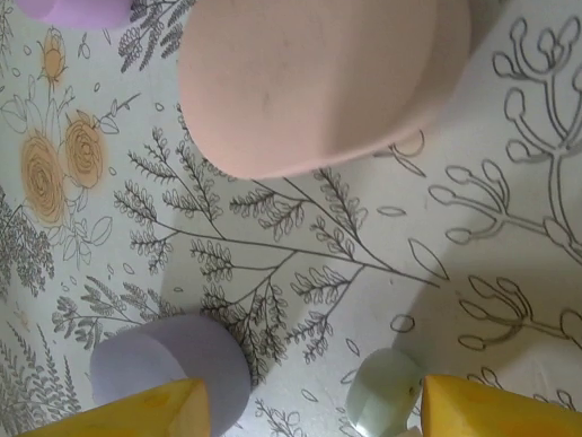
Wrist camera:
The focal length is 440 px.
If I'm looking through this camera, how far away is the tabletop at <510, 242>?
8.3 centimetres
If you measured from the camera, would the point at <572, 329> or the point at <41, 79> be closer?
the point at <572, 329>
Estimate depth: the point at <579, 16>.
7.1 centimetres
